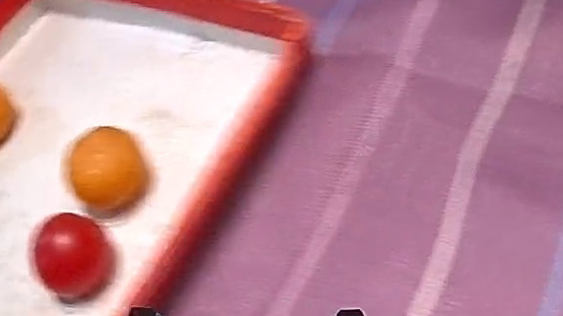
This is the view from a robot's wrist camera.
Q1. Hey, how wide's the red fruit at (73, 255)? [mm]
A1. Somewhere near 32 millimeters.

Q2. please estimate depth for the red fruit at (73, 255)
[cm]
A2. The red fruit at (73, 255) sits about 21.6 centimeters away.

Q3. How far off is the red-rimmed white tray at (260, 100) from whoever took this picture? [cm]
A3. Close to 22.7 centimeters.

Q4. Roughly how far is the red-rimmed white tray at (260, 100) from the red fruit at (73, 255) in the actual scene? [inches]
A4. Looks like 3.6 inches.

